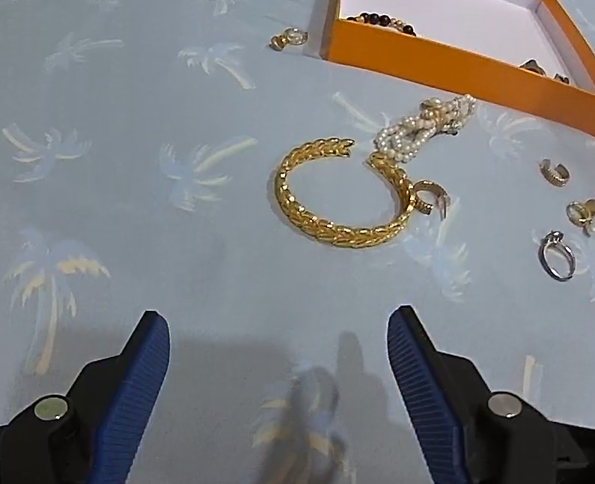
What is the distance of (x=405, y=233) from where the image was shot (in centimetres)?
19.1

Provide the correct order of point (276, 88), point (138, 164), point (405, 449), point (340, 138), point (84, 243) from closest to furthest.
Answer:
point (405, 449) → point (84, 243) → point (138, 164) → point (340, 138) → point (276, 88)

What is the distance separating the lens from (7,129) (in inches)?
7.61

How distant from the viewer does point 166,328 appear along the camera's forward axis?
118mm

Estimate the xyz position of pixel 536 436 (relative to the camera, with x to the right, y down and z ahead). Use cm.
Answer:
(4.3, 3.6, 6.9)

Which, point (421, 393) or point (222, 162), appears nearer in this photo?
point (421, 393)

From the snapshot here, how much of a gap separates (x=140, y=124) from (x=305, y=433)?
0.158 m

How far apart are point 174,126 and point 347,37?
11.6 cm

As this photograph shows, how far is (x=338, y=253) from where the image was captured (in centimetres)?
18.0

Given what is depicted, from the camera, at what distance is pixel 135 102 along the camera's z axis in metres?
0.219

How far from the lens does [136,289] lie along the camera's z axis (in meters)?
0.157

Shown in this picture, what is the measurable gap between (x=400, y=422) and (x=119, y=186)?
5.65 inches

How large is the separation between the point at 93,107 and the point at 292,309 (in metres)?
0.146

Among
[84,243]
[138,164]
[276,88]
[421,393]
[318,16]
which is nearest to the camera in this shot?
[421,393]

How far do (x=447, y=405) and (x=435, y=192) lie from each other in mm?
141

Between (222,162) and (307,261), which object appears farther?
(222,162)

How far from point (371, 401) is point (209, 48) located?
21.8 centimetres

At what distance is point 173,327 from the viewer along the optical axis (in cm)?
15.1

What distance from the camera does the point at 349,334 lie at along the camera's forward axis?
0.524ft

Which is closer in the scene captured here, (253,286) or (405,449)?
(405,449)

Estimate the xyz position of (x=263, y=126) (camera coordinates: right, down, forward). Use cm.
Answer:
(-1.6, -5.6, 22.0)

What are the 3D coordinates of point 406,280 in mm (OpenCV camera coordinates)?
(42, 15, 177)

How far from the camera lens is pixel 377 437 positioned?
13.9 cm
